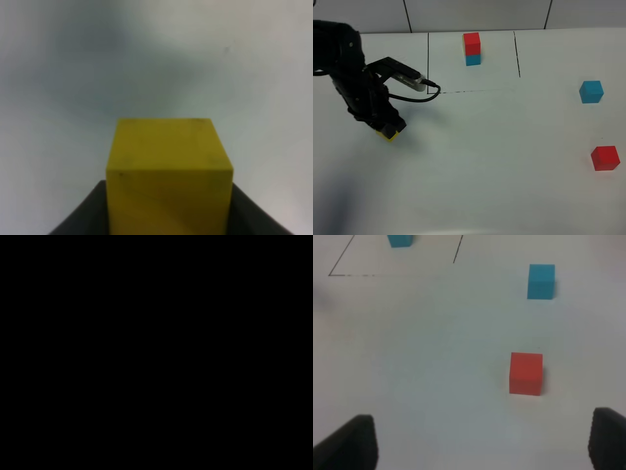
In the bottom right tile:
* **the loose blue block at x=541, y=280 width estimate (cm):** 4.0
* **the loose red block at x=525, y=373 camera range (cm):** 37.0
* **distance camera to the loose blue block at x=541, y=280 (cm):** 46.7
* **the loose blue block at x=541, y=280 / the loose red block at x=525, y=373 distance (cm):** 17.4
